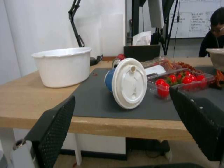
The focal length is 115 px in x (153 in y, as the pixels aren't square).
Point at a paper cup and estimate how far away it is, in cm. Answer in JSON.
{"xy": [125, 82], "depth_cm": 24.8}
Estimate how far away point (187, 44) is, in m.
2.618
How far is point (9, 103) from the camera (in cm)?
33.1
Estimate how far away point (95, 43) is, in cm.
85.0
